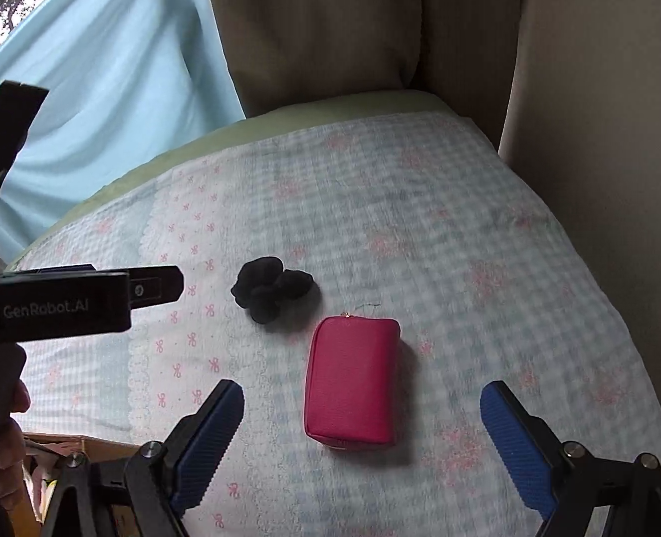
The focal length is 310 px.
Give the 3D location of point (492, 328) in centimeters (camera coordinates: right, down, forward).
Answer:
(14.6, 5.2, 24.7)

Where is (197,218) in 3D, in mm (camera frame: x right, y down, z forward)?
(-188, -73, 401)

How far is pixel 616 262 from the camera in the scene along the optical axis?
33.6 centimetres

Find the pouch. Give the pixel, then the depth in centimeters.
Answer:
(352, 378), 21.2 centimeters

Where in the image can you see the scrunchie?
(273, 295)

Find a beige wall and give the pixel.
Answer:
(634, 157)

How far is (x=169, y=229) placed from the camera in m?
0.404

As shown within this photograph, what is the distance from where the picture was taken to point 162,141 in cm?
74.9

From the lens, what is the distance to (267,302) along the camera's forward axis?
281mm

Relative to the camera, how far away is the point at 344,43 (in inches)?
17.90

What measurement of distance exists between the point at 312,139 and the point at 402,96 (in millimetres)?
222

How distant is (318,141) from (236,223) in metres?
0.180

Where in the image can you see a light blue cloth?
(107,82)

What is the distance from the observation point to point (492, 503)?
6.46 inches

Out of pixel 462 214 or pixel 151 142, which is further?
pixel 151 142

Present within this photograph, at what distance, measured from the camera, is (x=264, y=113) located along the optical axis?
1.953ft

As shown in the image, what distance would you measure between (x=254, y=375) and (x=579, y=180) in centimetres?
57.3

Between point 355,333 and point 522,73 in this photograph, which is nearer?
point 355,333

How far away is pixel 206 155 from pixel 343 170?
0.850ft

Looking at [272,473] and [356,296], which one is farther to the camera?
[356,296]

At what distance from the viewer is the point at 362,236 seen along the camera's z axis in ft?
1.085
